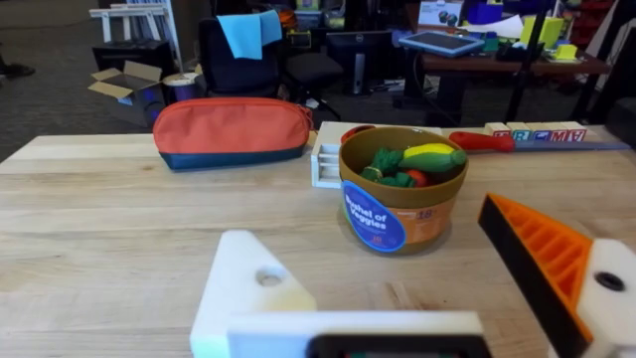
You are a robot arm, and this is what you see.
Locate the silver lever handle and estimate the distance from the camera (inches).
I don't see the silver lever handle anywhere in the frame.
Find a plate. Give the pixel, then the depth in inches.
I don't see any plate in this image.
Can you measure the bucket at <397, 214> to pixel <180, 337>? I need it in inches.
Close to 9.1 in.
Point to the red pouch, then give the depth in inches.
<234, 129>, 21.7 in
